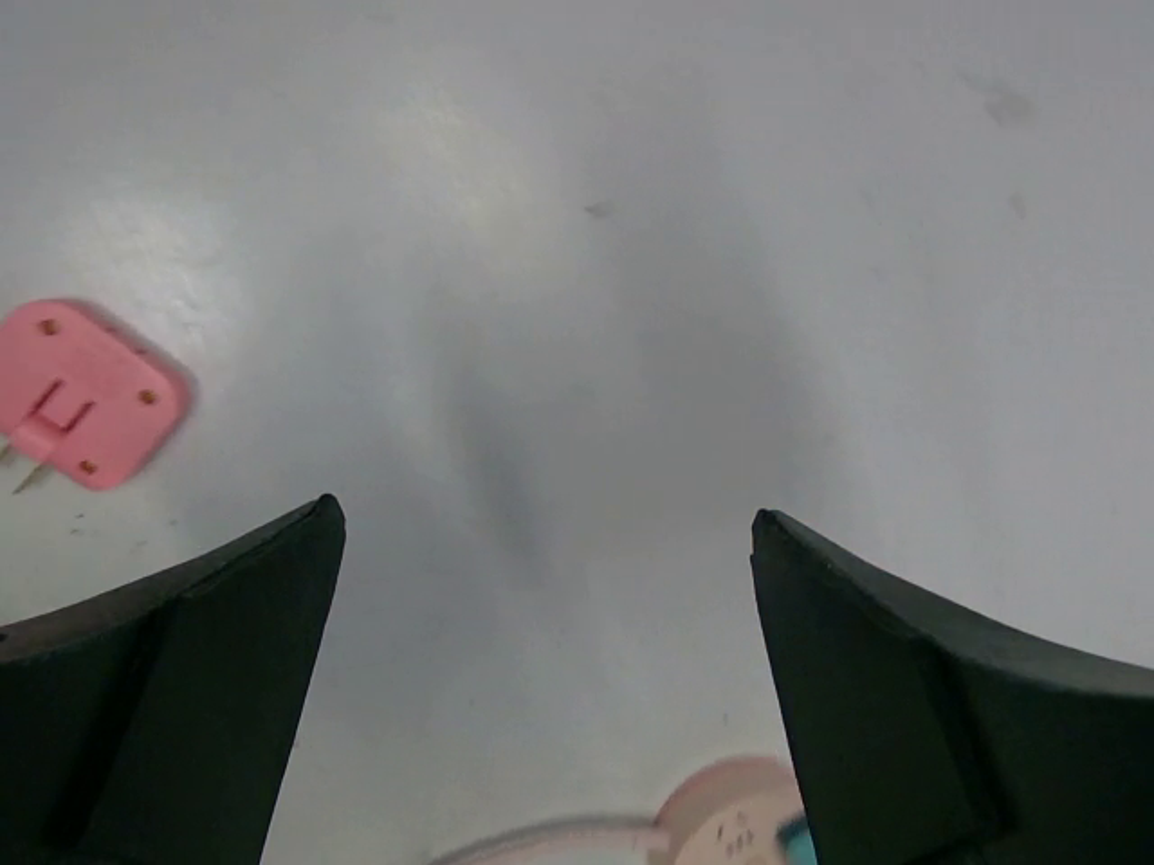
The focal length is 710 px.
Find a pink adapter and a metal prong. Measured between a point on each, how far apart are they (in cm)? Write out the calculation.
Pink adapter: pixel (91, 400), depth ≈ 26.5 cm
Metal prong: pixel (42, 469), depth ≈ 28.0 cm
Gap in the image plane ≈ 4.0 cm
Depth gap = 28.0 − 26.5 = 1.5 cm
Straight-line distance = √(gap in the image plane² + depth gap²) = √(4.0² + 1.5²) = 4.3 cm
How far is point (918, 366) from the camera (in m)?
0.372
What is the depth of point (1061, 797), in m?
0.058
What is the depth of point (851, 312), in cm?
35.5
